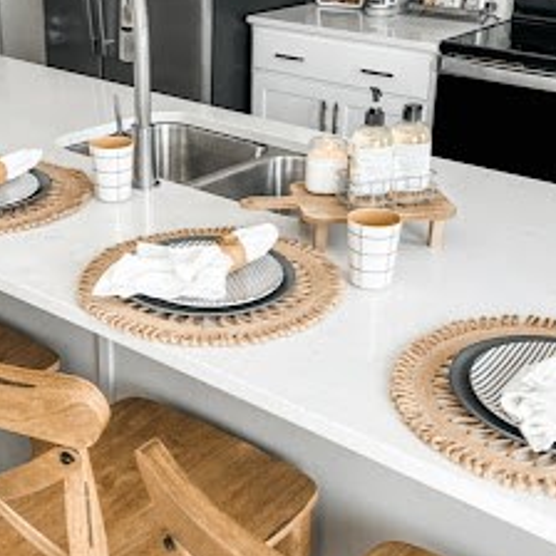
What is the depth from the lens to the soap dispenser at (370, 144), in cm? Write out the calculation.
Edge pixels: (373, 88), (373, 202)
Real size across the line of sight ≈ 18.1 cm
Size in pixels = 202 - 88 = 114 px
Focal length ≈ 980 px
Distance from the camera = focal length × real size / size in pixels = 980 × 18.1 / 114 = 155.6 cm
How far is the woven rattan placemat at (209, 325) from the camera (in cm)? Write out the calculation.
Edge pixels: (77, 294), (343, 289)
Real size across the line of sight ≈ 36.0 cm
Size in pixels = √((343 - 77)² + (294 - 289)²) = 266 px
Distance from the camera = focal length × real size / size in pixels = 980 × 36.0 / 266 = 132.6 cm
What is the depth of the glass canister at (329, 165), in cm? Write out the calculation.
Edge pixels: (326, 134), (326, 196)
Real size across the line of sight ≈ 10.2 cm
Size in pixels = 196 - 134 = 62 px
Distance from the camera = focal length × real size / size in pixels = 980 × 10.2 / 62 = 161.2 cm
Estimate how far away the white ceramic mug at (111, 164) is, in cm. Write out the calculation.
Edge pixels: (109, 134), (119, 202)
Real size across the line of sight ≈ 12.2 cm
Size in pixels = √((119 - 109)² + (202 - 134)²) = 69 px
Distance from the camera = focal length × real size / size in pixels = 980 × 12.2 / 69 = 173.3 cm
